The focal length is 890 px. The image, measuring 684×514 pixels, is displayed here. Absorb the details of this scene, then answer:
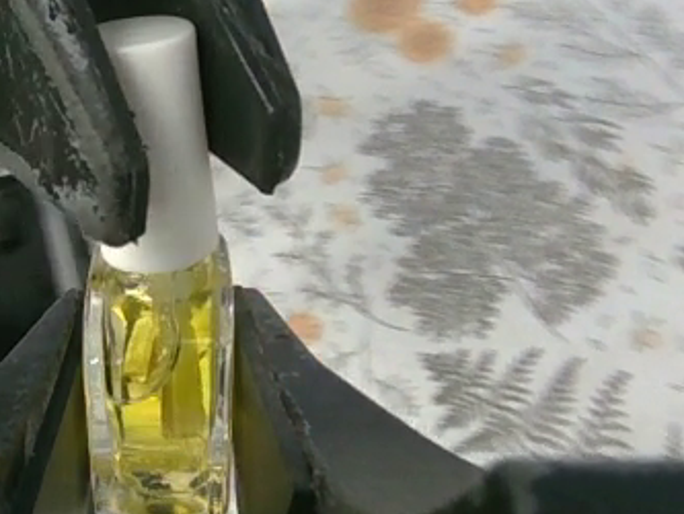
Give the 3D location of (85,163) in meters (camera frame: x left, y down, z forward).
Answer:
(0.029, -0.010, 0.096)

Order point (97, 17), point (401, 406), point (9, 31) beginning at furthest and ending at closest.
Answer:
point (401, 406), point (97, 17), point (9, 31)

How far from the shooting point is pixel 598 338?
0.435 m

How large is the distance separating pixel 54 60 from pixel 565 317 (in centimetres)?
37.7

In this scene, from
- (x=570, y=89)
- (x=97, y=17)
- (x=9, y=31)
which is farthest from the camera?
(x=570, y=89)

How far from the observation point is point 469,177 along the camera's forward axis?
0.488 m

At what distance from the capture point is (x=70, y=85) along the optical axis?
94 millimetres

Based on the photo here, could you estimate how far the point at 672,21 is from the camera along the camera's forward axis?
0.498 metres

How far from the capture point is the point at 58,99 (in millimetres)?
95

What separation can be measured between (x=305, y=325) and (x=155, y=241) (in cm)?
36.1

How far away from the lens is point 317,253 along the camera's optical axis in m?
0.491

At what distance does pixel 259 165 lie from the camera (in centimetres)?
10.8

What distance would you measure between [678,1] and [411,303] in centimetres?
21.6

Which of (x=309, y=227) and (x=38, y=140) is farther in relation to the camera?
(x=309, y=227)

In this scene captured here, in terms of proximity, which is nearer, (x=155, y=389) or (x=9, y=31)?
(x=9, y=31)

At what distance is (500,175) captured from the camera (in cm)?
48.4

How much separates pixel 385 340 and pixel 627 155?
15.0cm

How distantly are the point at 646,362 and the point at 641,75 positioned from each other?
15.5cm

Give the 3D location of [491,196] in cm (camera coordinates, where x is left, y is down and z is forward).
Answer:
(-7.4, -3.2, 48.0)

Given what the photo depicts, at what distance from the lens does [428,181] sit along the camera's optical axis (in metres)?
0.493

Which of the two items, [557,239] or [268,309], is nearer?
[268,309]

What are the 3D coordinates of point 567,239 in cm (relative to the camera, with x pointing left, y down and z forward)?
(-10.6, -0.9, 46.0)

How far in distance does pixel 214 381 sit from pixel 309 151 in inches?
15.93
